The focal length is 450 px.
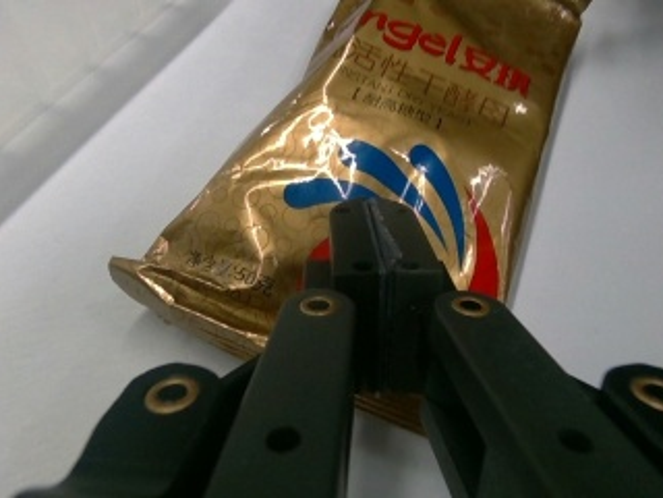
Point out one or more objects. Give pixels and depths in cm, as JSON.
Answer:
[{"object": "gold yeast packet", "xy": [386, 156], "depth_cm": 10.9}]

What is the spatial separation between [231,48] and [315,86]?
0.087 metres

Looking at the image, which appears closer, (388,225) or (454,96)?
(388,225)

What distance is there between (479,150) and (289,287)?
6.5 centimetres

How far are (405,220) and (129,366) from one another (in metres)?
0.079

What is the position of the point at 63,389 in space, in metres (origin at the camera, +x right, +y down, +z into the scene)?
(-0.066, 0.035, 0.111)

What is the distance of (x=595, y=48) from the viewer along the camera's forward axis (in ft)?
0.629

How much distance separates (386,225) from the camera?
0.090 m

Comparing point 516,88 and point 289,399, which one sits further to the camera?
point 516,88

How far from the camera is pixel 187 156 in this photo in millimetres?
154

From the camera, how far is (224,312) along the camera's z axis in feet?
0.310

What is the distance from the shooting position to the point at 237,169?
0.335 feet

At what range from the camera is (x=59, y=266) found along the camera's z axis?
0.428 ft

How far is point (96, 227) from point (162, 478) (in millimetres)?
110

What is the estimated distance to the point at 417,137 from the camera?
0.383 ft

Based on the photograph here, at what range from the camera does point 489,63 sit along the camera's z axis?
130mm

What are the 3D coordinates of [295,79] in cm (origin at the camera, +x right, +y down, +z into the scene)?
(-1.4, -6.6, 17.6)

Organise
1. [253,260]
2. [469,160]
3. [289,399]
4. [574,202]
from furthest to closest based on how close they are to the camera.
[574,202] → [469,160] → [253,260] → [289,399]
